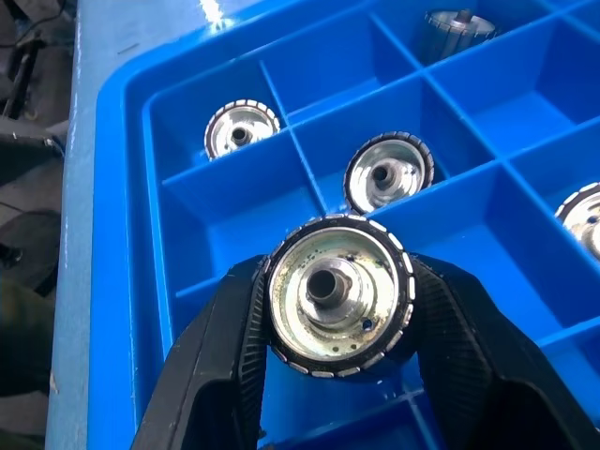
Question: The metal roller at 337,295 — depth (centimetres)? Digits only.
Answer: 8.1

Question: Depth of the spot at 251,74 from the viewer (centimetres)? Digits only.
Answer: 17.6

Question: Please tell me the depth of the spot at 138,233 as seen from the camera. Give it in centimetres. Digits only.
Answer: 12.3

Question: From the camera's point of view, which is nearer: the spot at 160,76 or the spot at 426,432?
Answer: spot at 426,432

Question: What depth does the camera see the spot at 315,127 at (centimetres)? Digits only.
Answer: 14.9

